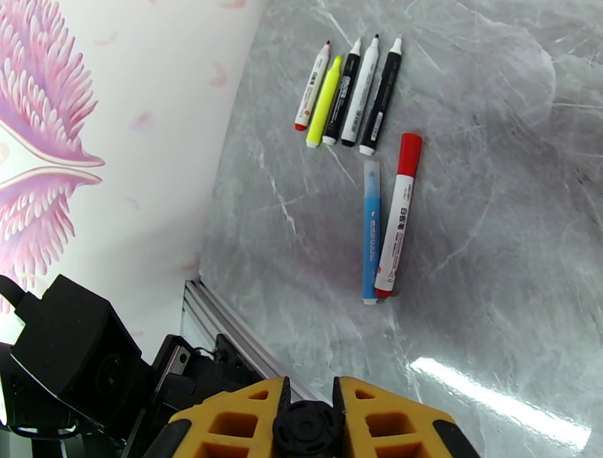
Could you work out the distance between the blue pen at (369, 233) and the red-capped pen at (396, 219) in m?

0.033

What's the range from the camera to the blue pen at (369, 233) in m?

0.287

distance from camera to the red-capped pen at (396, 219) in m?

0.264

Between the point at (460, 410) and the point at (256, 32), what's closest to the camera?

point at (460, 410)

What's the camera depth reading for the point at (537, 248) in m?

0.179

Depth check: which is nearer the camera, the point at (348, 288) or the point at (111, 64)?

point at (348, 288)

